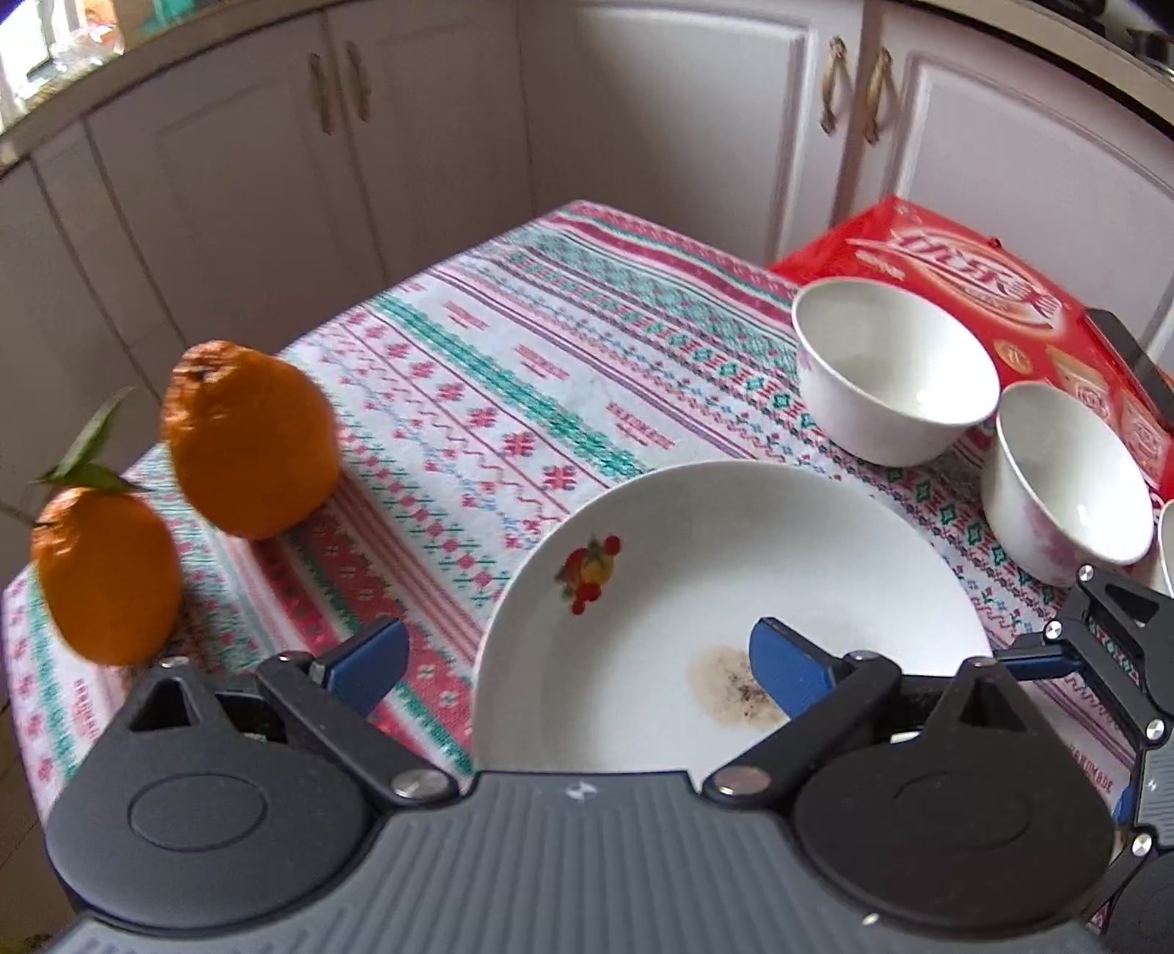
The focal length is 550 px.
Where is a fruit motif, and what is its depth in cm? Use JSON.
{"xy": [588, 568], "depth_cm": 19.4}
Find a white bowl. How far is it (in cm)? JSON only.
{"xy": [894, 376], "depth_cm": 26.5}
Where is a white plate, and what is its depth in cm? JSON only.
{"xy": [723, 544], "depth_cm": 20.7}
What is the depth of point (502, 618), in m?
0.17
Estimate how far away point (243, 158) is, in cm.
56.6
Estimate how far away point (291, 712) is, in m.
0.07
